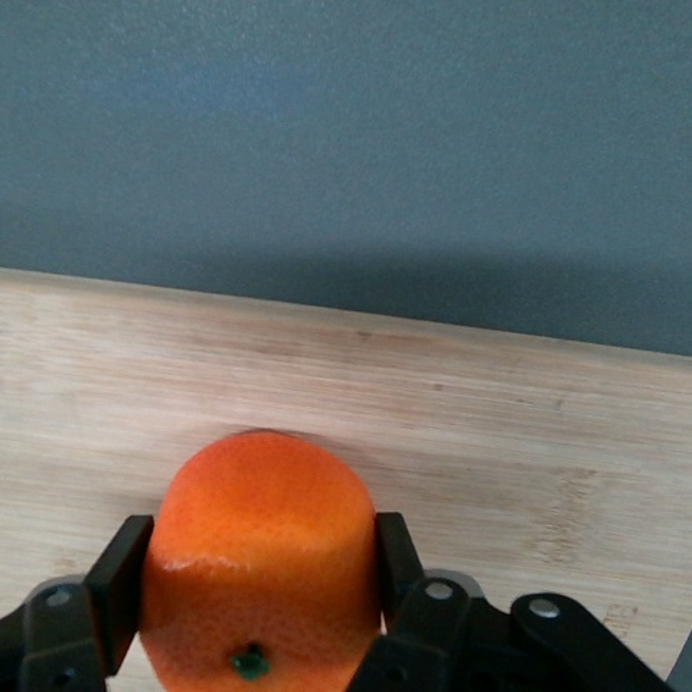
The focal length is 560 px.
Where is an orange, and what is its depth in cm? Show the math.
Location: (260, 565)
Edge pixels: (144, 561), (375, 561)
Size in the image = 375 - 144 = 231 px
Physical size: about 5.6 cm
Distance from the camera = focal length * physical size / size in the image = 560 * 5.6 / 231 = 13.6 cm
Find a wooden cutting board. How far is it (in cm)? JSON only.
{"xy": [19, 410], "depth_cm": 17.1}
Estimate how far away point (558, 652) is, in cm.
9.3
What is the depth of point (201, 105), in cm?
15.0
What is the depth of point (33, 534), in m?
0.188
